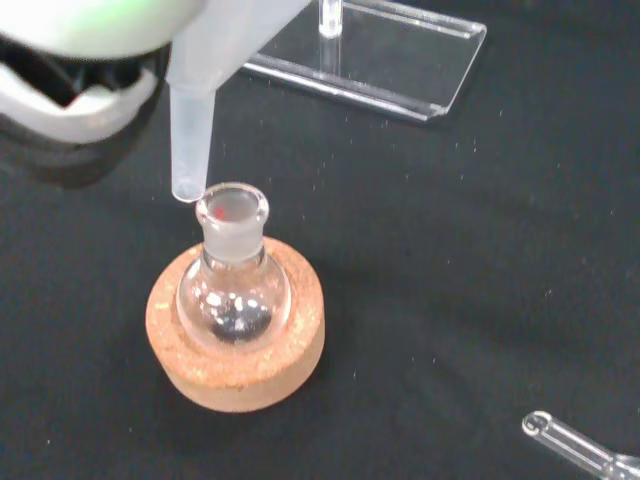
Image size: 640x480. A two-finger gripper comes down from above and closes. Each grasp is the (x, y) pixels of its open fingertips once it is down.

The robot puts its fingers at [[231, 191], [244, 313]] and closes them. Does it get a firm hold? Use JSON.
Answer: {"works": true}

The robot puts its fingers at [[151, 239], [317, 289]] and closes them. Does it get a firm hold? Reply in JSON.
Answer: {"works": true}

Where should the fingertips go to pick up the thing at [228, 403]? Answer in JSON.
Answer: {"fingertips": [[153, 270], [316, 270]]}

